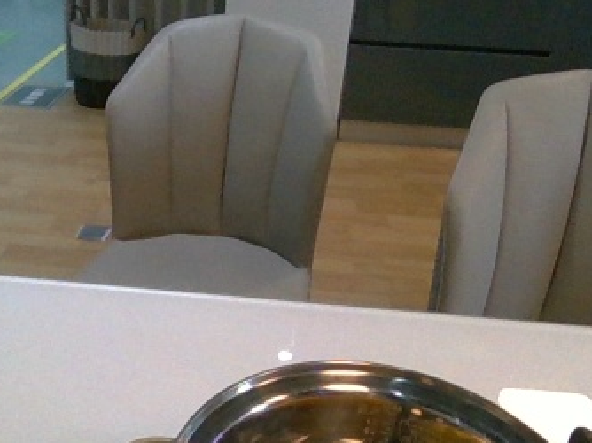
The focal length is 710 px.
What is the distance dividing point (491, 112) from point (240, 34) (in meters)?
0.578

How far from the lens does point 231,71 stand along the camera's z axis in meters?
1.507

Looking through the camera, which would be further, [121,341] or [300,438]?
[121,341]

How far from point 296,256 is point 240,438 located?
109.1cm

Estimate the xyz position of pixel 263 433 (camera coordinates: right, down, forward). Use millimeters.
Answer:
(-20, 132, 433)

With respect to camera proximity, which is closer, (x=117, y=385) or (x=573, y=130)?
(x=117, y=385)

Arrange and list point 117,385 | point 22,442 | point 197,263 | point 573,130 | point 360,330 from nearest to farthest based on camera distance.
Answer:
point 22,442, point 117,385, point 360,330, point 573,130, point 197,263

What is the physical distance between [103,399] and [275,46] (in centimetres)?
98.7

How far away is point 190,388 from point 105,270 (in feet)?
2.683

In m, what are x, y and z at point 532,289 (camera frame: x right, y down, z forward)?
(0.392, 0.117, 1.239)

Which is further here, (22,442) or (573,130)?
(573,130)

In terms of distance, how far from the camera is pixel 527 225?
1.190 m

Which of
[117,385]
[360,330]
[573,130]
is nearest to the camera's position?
[117,385]

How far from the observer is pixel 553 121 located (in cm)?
116.9

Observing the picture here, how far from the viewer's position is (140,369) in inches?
26.81

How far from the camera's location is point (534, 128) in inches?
45.77

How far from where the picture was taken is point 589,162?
3.916 feet

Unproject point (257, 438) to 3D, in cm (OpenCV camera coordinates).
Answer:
(-2.3, 13.5, 43.0)

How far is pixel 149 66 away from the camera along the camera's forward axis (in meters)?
1.455

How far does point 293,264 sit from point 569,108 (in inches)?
23.69

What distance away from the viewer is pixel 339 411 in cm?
45.6

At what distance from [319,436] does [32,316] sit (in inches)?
16.38

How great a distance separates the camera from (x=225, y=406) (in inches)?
16.45
